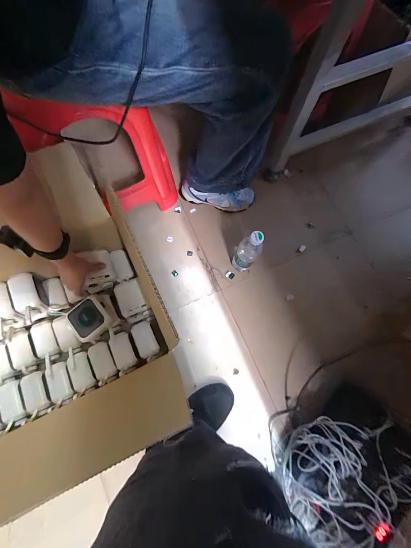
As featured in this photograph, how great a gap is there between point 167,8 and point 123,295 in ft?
1.814

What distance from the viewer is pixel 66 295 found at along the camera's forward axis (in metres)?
0.679

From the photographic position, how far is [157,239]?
826 mm

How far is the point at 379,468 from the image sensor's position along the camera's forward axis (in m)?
0.584

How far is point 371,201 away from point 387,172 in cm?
14.5

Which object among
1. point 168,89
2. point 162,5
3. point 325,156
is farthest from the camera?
point 325,156

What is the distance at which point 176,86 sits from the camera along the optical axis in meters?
0.398

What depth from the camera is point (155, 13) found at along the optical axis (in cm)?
33.0

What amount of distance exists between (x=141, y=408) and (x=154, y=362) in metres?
0.092

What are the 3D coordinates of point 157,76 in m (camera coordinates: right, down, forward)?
(-0.072, -0.296, 0.372)

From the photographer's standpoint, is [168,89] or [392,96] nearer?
[168,89]

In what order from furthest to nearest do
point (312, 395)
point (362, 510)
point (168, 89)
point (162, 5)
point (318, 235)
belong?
point (318, 235) → point (312, 395) → point (362, 510) → point (168, 89) → point (162, 5)

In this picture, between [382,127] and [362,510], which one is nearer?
[362,510]

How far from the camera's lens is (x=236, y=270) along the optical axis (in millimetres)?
810

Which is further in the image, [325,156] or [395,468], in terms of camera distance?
[325,156]

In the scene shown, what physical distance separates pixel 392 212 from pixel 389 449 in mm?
972

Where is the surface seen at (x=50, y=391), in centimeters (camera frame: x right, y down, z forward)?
(-38.3, 29.0, 61.3)

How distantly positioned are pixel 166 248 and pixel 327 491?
753 mm

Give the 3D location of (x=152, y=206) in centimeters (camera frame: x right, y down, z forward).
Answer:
(-18.2, -23.4, 85.6)

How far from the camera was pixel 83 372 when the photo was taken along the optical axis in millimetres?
628

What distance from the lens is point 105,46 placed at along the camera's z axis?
0.334 m

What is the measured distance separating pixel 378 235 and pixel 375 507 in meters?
1.018

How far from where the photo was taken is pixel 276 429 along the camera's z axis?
2.273 feet
